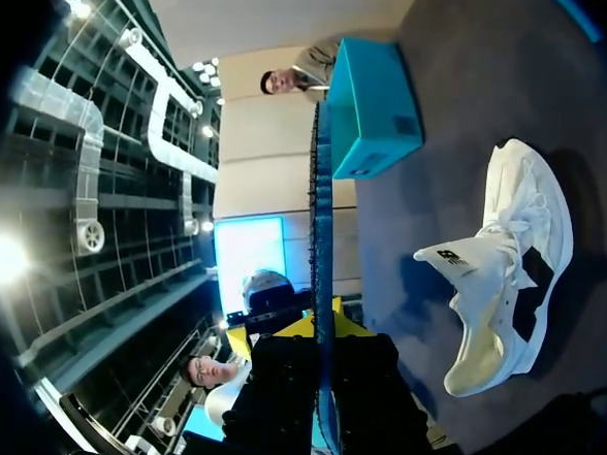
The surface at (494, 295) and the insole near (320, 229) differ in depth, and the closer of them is the insole near (320, 229).
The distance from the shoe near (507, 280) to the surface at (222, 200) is 87.5 inches.
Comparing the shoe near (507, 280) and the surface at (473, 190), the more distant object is the surface at (473, 190).
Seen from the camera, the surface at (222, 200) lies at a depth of 82.0 inches.
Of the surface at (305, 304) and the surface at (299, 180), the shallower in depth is the surface at (305, 304).
